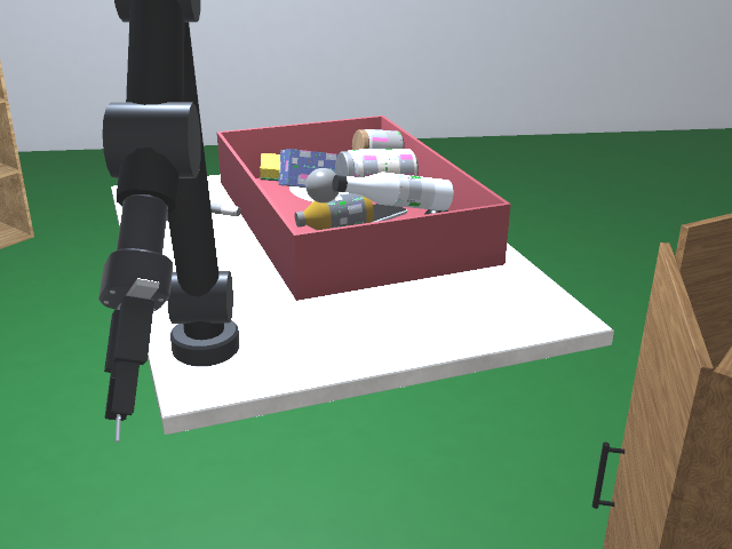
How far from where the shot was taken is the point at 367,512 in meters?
1.830

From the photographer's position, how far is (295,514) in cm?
182.5

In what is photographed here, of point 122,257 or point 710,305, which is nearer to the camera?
point 122,257

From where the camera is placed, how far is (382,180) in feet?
4.870

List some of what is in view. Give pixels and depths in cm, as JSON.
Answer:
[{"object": "ball", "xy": [320, 185], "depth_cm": 152.3}, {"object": "bottle", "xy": [336, 213], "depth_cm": 156.9}]

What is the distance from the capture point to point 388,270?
141.1 cm

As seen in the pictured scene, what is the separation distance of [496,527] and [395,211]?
2.403 ft

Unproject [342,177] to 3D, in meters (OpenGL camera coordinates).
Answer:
(-0.042, 0.174, -1.463)

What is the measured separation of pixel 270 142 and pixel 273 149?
0.73 inches

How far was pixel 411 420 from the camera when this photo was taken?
2135mm

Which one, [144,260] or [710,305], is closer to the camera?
[144,260]

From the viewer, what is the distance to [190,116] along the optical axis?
0.817m

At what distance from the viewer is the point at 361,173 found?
1.546 m

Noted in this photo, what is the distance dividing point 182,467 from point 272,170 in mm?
750

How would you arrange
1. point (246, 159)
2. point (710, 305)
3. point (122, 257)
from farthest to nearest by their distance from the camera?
1. point (246, 159)
2. point (710, 305)
3. point (122, 257)

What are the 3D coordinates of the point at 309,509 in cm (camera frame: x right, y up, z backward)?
(-12.8, -53.0, -183.8)

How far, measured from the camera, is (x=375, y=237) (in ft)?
4.503

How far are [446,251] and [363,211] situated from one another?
8.85 inches
